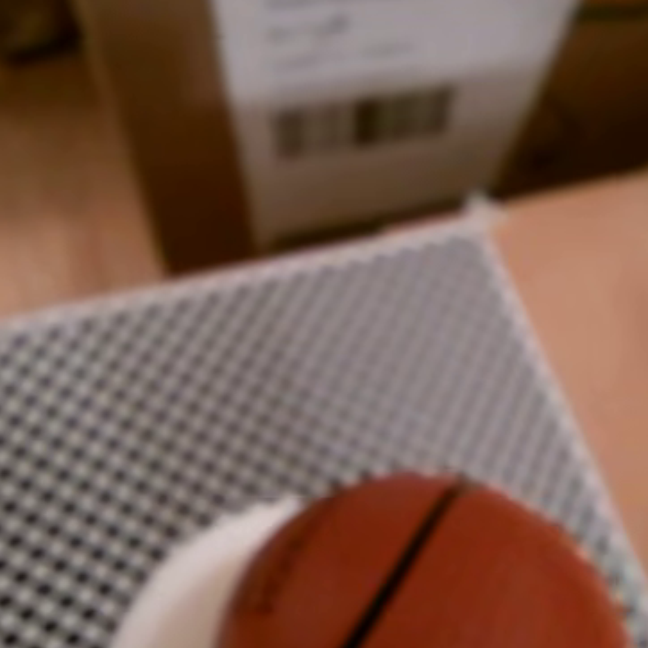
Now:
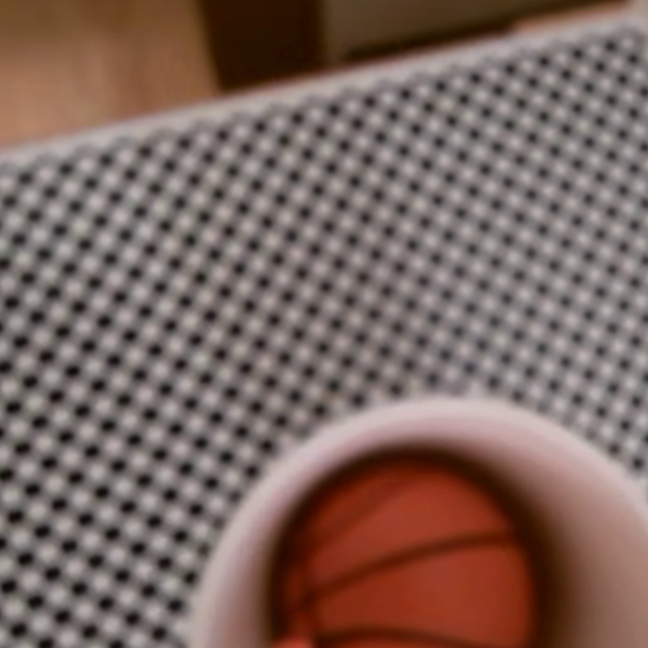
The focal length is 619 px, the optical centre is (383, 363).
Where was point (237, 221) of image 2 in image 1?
[158, 377]
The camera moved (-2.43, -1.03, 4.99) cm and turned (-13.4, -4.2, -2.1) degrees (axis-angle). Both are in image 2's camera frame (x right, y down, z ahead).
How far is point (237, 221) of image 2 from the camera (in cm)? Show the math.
Match in image 1: (158, 377)
Lens distortion: small
Corrected for the turn = (158, 377) rotated by (13.4, 4.2, 2.1) degrees = (206, 224)
Disparity in x = 206 − 237 = -31 px
Pixels from centre = 206 − 383 = -177 px
Depth = (focal length × move right − pixels from centre × move ahead) ÷ disparity = (619 × (-2.43) − (-177) × 4.99) ÷ (-31) = (-1504.17 − (-883.23)) ÷ (-31) = -620.94 ÷ (-31) = 20.0 cm
